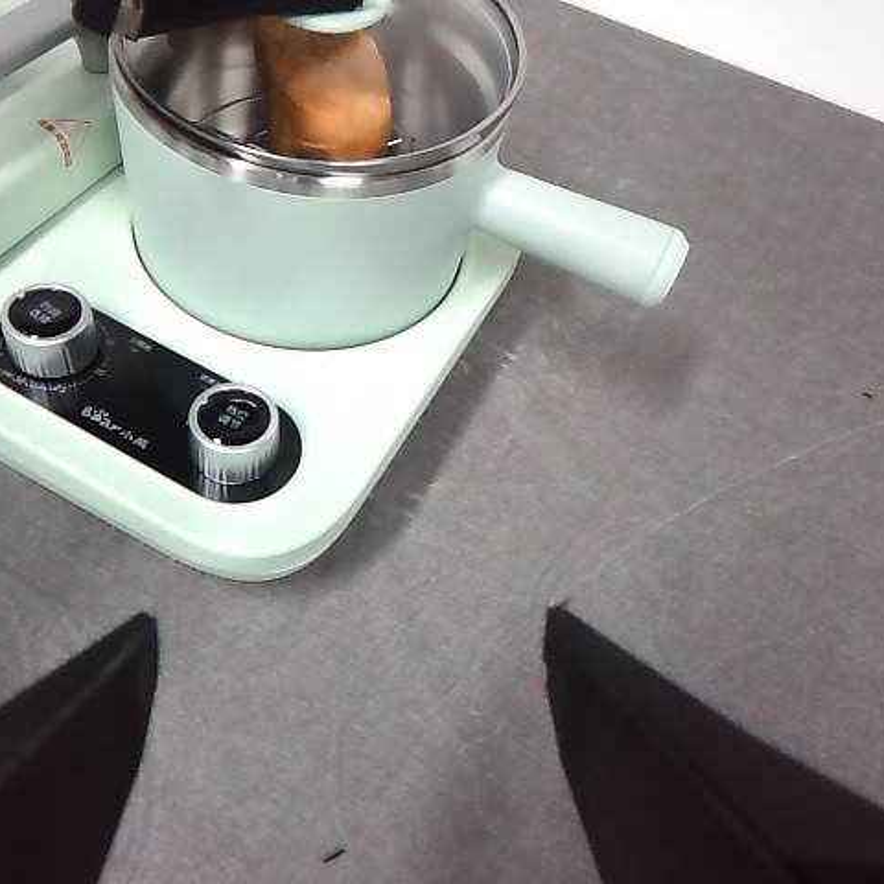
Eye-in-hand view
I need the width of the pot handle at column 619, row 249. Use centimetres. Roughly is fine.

Approximately 3 centimetres.

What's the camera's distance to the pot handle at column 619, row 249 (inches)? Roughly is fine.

Approximately 12 inches.

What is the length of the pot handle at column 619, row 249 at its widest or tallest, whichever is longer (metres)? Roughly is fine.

It comes to about 0.08 metres.

